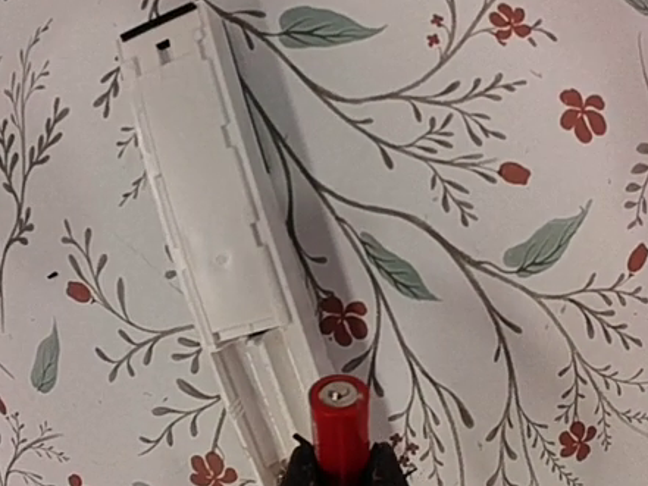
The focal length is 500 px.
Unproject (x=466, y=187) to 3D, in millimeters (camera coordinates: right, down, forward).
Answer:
(41, -16, 140)

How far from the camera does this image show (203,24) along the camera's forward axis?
12.3 cm

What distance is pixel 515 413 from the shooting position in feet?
0.471

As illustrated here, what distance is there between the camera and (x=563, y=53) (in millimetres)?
133

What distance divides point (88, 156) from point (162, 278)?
0.049 metres

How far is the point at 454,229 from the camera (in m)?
0.142

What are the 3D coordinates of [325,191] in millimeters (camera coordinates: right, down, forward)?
(0, -15, 146)

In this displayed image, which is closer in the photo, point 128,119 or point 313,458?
point 313,458

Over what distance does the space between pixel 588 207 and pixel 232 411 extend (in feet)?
0.397

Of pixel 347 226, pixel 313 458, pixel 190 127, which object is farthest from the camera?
pixel 347 226

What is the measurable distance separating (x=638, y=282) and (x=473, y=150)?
6.8cm

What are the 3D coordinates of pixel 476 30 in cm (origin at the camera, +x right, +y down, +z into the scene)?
(4.6, -6.3, 13.6)

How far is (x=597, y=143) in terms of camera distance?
5.27 inches

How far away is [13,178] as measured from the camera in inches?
6.32

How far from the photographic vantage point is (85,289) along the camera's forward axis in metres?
0.159

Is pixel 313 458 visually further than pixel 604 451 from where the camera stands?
No

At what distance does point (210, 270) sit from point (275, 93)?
0.187 feet

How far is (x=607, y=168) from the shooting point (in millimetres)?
134

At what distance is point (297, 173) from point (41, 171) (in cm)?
9.4

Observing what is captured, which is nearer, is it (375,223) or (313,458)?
(313,458)

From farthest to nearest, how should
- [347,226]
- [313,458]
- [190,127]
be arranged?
1. [347,226]
2. [190,127]
3. [313,458]

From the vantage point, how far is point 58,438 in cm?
16.7

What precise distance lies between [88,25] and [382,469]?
164 millimetres
